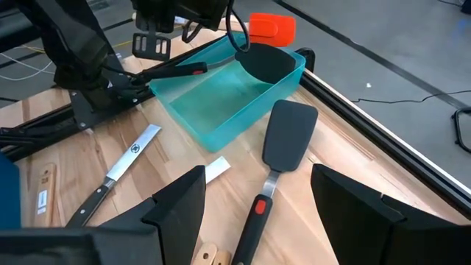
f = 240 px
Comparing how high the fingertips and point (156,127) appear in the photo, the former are lower.
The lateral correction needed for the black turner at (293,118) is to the right.
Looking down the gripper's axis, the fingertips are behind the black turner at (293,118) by 29 centimetres.
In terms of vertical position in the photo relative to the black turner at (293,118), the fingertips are further down.
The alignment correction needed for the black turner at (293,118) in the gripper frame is 8 centimetres right and 6 centimetres down.
